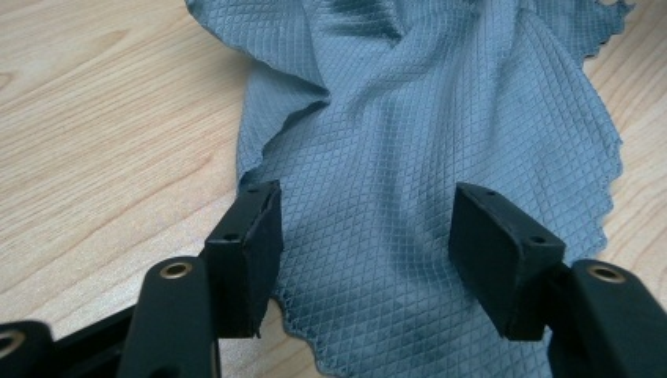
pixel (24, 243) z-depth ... 109 mm.
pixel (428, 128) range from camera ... 130 mm.
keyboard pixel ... Not found.
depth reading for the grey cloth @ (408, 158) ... 124 mm.
